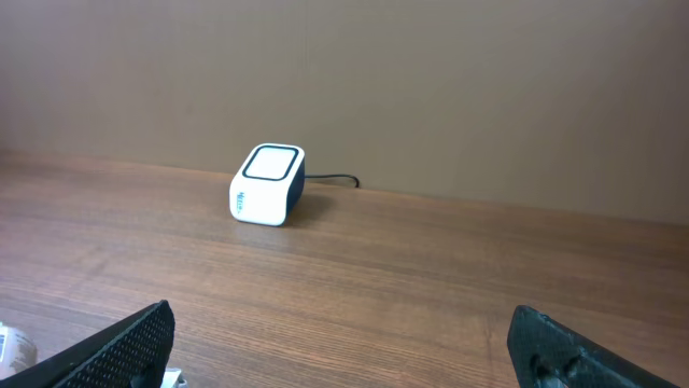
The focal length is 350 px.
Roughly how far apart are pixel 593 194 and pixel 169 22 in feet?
2.509

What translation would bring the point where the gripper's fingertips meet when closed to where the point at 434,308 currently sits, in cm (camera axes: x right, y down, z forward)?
(9.7, 8.6, 26.8)

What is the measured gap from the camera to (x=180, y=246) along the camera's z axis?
0.457 meters

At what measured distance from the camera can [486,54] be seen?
1.676ft

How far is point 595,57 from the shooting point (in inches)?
18.98

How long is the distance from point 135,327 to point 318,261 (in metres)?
0.363

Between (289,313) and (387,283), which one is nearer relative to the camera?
(289,313)

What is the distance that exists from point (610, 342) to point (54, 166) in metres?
0.949

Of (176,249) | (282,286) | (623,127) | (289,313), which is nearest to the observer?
(289,313)

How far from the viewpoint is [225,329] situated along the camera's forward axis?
332mm

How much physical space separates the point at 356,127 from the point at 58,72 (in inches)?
24.12

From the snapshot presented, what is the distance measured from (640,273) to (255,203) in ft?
1.648

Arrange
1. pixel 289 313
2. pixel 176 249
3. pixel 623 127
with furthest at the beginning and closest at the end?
pixel 623 127 > pixel 176 249 > pixel 289 313

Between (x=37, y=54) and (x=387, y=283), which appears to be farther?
(x=37, y=54)

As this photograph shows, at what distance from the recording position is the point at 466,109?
549 millimetres

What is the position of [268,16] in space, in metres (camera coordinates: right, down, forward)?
(-0.117, -0.283, 0.559)

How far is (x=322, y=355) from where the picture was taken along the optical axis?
1.008 ft

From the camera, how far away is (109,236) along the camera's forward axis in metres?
0.476

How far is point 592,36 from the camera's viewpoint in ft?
1.551

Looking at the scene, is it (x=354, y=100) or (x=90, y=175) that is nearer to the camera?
(x=354, y=100)

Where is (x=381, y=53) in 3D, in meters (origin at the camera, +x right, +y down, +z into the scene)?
(0.063, -0.217, 0.543)

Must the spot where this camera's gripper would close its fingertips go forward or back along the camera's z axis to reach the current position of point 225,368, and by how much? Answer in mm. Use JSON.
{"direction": "forward", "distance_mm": 198}

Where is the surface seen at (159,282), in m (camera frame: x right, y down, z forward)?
(-0.205, 0.102, 0.391)

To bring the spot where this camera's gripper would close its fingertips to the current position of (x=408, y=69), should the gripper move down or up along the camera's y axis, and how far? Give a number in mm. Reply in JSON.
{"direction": "up", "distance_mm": 227}

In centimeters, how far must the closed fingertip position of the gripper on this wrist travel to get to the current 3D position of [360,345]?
24.7

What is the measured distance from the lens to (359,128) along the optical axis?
60.1cm

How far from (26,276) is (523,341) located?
51.6 cm
